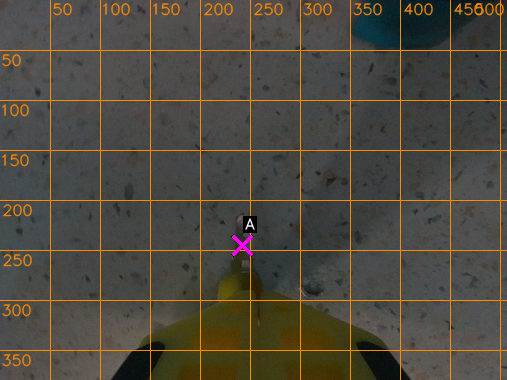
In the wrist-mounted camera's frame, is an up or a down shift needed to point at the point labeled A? Shift up.
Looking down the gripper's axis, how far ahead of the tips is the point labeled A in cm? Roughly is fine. The point labeled A: 1 centimetre.
